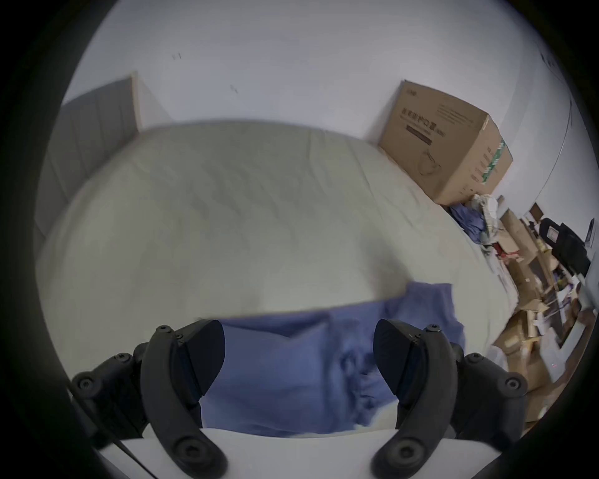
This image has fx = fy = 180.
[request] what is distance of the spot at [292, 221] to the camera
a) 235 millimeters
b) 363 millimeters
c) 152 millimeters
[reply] b
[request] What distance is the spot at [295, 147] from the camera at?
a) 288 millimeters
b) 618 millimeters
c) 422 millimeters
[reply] b
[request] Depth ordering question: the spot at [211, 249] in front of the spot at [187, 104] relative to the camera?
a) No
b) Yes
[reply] b
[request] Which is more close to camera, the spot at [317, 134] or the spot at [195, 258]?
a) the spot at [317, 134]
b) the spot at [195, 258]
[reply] b
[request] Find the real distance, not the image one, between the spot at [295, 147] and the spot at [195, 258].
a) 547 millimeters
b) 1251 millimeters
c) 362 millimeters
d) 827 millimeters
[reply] a
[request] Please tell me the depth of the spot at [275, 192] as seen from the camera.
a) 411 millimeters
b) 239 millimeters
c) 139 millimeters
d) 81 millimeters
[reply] a
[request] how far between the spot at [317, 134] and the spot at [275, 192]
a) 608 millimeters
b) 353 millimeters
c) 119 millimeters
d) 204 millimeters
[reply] a
